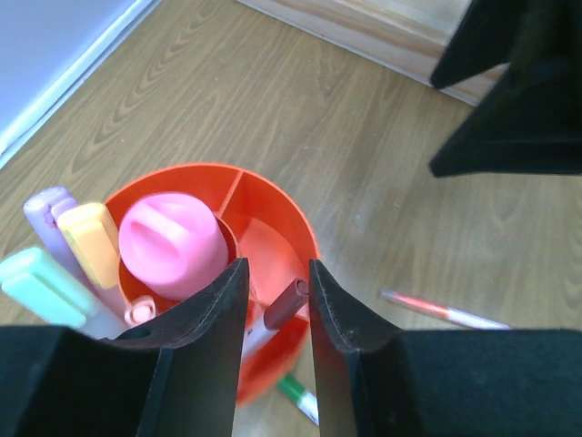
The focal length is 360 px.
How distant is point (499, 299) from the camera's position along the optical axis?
294 millimetres

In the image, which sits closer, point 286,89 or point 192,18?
point 286,89

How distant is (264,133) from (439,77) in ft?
0.560

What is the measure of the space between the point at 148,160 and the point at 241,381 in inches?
9.19

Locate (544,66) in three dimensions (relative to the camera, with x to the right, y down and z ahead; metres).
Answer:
(0.098, -0.061, 0.138)

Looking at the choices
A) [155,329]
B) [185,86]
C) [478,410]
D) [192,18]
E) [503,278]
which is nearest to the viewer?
[478,410]

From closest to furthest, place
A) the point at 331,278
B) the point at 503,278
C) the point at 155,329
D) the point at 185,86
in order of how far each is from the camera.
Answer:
the point at 155,329, the point at 331,278, the point at 503,278, the point at 185,86

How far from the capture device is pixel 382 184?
0.336 metres

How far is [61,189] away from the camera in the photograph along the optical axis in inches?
7.31

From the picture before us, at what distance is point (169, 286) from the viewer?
0.147 m

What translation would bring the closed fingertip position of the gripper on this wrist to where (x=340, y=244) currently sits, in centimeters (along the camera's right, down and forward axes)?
(4.8, 0.0, 16.2)

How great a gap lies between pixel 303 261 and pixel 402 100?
0.227 meters

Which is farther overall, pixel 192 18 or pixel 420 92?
pixel 192 18

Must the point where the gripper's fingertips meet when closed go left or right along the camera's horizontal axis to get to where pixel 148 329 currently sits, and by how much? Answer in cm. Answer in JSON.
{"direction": "left", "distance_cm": 2.6}

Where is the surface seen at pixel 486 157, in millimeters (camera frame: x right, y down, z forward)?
(106, -36, 194)

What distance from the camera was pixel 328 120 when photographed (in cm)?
36.5

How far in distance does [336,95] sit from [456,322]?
25.1 cm

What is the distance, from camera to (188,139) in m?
0.353

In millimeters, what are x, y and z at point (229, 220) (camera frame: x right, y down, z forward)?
(-42, -1, 237)

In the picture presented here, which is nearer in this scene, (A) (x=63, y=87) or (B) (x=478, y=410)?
(B) (x=478, y=410)

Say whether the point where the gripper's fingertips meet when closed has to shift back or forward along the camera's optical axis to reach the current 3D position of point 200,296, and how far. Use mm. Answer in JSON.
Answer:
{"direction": "back", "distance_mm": 48}

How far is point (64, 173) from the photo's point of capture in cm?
33.6

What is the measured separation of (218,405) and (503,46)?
0.259m

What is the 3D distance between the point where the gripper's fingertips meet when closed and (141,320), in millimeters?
66

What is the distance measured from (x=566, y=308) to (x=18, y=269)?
0.378 meters

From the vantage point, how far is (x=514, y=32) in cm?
21.7

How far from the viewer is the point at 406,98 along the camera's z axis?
37.8 centimetres
